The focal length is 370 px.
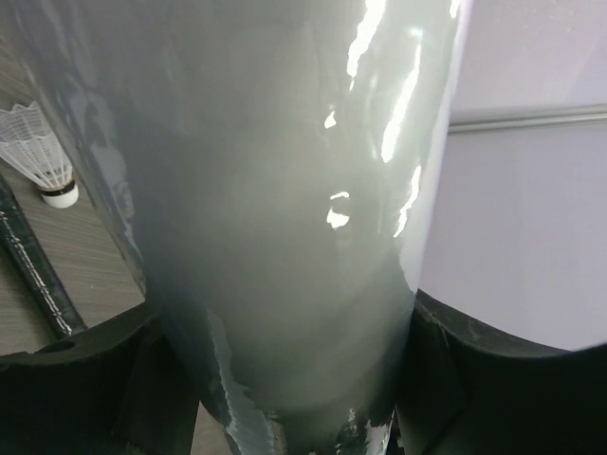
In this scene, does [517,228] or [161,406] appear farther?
[517,228]

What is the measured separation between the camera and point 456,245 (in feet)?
2.780

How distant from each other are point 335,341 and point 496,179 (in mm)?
895

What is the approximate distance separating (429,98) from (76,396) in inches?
2.94

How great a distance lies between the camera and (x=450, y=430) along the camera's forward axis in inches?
2.85

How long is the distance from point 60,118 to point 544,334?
89.9 cm

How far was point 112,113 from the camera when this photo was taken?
0.183ft

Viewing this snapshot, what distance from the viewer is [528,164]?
32.70 inches

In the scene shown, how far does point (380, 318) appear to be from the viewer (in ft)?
0.268

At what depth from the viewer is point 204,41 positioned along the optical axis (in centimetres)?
4.9

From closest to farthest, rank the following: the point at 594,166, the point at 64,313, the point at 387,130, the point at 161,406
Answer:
the point at 387,130 < the point at 161,406 < the point at 64,313 < the point at 594,166

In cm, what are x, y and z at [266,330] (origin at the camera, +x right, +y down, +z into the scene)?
(-0.8, 2.0, 7.4)

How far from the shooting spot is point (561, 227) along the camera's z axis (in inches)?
30.73

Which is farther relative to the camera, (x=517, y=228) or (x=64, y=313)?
(x=517, y=228)

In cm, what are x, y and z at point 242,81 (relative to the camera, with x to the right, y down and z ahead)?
(-0.9, -2.0, 5.1)

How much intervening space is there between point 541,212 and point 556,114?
21.6 centimetres

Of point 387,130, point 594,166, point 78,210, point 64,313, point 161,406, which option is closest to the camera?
point 387,130

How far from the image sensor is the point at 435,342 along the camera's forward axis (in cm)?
7.8

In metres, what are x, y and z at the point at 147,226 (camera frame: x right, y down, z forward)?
(-0.028, -0.001, 0.067)

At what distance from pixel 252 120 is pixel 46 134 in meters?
0.273

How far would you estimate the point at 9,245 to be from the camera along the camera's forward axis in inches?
10.48

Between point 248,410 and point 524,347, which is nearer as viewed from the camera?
point 524,347

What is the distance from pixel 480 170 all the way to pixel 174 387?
2.978 ft
